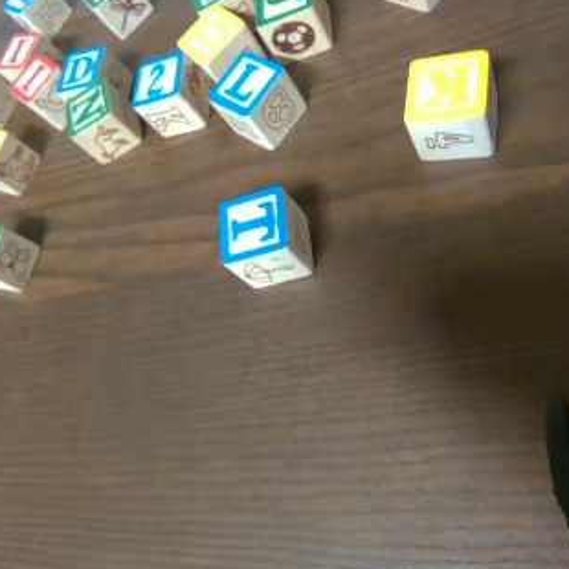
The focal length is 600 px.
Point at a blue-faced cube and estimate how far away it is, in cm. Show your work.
Pixel: (265, 241)
Opposite edges: (253, 193), (275, 284)
Apparent size = √((275 − 253)² + (284 − 193)²) = 94 px
Actual size ≈ 4.1 cm
Depth = focal length × actual size ÷ apparent size = 600 × 4.1 ÷ 94 = 26.2 cm
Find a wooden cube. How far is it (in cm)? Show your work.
Pixel: (452, 107)
Opposite edges: (446, 56), (454, 159)
Apparent size = √((454 − 446)² + (159 − 56)²) = 103 px
Actual size ≈ 4.1 cm
Depth = focal length × actual size ÷ apparent size = 600 × 4.1 ÷ 103 = 23.9 cm
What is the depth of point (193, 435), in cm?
25.7
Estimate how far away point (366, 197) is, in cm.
26.2
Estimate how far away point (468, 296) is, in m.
0.23
